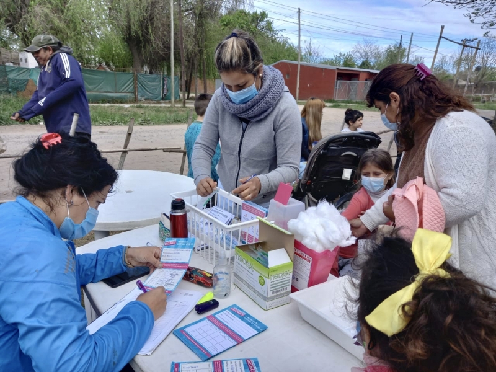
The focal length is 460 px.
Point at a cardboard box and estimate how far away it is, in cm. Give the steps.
Position in the image: (263, 275)
Edge pixels: (261, 307), (272, 224)
Size in the image = sqrt((272 - 261)**2 + (307 - 224)**2) = 84 px
Real size ~ 19.4 cm
Distance from the camera = focal length * real size / size in the image = 460 * 19.4 / 84 = 106.2 cm
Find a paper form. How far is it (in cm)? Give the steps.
Position in the image: (162, 323)
Edge pixels: (86, 328), (200, 297)
Size in the image = sqrt((200 - 86)**2 + (328 - 297)**2) = 118 px
Real size ~ 26.2 cm
Distance from the camera = focal length * real size / size in the image = 460 * 26.2 / 118 = 102.1 cm
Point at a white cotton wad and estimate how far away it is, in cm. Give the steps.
Position in the image: (322, 228)
Edge pixels: (287, 222), (355, 238)
Size in the image = sqrt((355 - 287)**2 + (238 - 222)**2) = 70 px
Real size ~ 15.3 cm
Distance from the camera = focal length * real size / size in the image = 460 * 15.3 / 70 = 100.5 cm
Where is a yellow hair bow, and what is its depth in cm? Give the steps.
Position in the image: (427, 266)
Edge pixels: (380, 330), (443, 234)
Size in the image = sqrt((443 - 380)**2 + (330 - 234)**2) = 115 px
Real size ~ 17.4 cm
Distance from the camera = focal length * real size / size in the image = 460 * 17.4 / 115 = 69.6 cm
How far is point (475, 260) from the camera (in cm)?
113.3
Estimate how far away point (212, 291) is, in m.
1.122
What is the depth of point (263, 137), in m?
1.478
